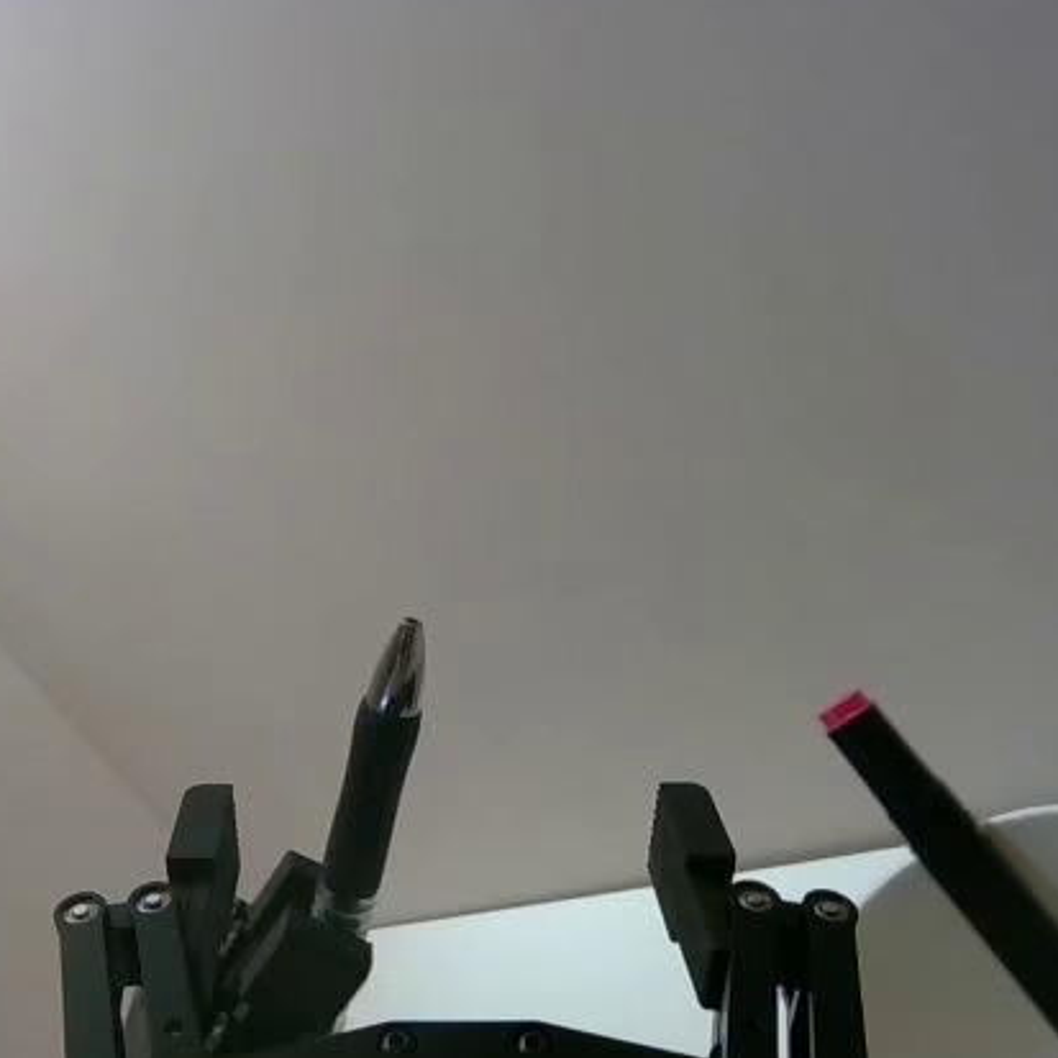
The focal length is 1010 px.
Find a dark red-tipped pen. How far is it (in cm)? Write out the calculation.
Location: (936, 826)
Opposite edges: (962, 907), (1014, 865)
Apparent size = sqrt((1014 - 962)^2 + (907 - 865)^2) = 67 px
Real size: about 1.5 cm
Depth = focal length * real size / apparent size = 1010 * 1.5 / 67 = 22.6 cm
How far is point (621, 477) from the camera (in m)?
0.419
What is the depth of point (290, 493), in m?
0.549
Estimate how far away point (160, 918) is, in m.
0.146
